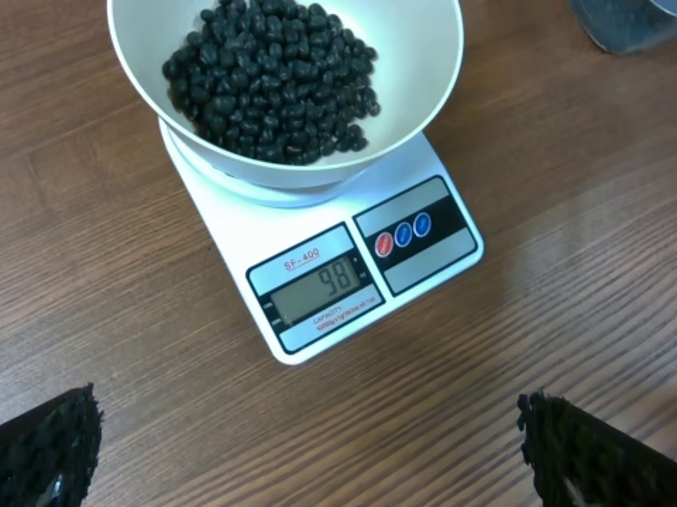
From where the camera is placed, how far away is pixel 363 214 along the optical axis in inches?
11.11

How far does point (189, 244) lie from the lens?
0.282 metres

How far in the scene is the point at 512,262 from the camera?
1.045 ft

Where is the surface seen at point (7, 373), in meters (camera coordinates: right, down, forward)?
(-0.184, 0.067, 0.246)

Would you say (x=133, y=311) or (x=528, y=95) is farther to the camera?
(x=528, y=95)

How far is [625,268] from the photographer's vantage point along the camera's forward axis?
0.334 metres

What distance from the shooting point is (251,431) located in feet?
0.861

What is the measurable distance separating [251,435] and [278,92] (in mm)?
197

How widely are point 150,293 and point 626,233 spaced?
335 millimetres

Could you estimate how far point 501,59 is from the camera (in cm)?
35.9

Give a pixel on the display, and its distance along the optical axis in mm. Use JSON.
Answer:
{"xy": [325, 283], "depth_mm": 271}

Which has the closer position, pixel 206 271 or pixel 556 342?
pixel 206 271

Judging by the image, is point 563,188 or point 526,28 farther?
point 526,28

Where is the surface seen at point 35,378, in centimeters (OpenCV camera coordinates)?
(-16.9, 7.0, 24.8)

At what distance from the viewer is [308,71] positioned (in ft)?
0.856

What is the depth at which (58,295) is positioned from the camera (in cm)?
26.1

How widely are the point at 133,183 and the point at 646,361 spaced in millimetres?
363

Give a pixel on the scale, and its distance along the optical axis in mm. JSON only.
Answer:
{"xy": [363, 268], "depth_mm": 278}

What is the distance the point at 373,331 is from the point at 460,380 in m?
0.064

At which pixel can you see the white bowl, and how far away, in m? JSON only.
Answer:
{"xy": [426, 71], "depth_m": 0.245}
